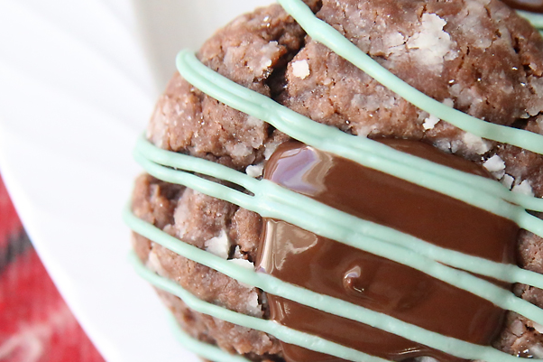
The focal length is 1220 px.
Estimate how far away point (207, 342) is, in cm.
16.2
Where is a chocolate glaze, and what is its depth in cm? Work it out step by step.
Pixel: (373, 269)
Edges: (265, 220), (503, 312)
Span in the image = √((503 - 265)² + (312 - 220)²) = 255 px
Actual span ≈ 3.1 cm
Distance = focal length × actual span / span in the image = 1220 × 3.1 / 255 = 14.8 cm
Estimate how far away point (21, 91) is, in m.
0.187
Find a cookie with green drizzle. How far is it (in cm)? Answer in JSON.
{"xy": [391, 224], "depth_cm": 14.6}
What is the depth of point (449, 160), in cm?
14.7
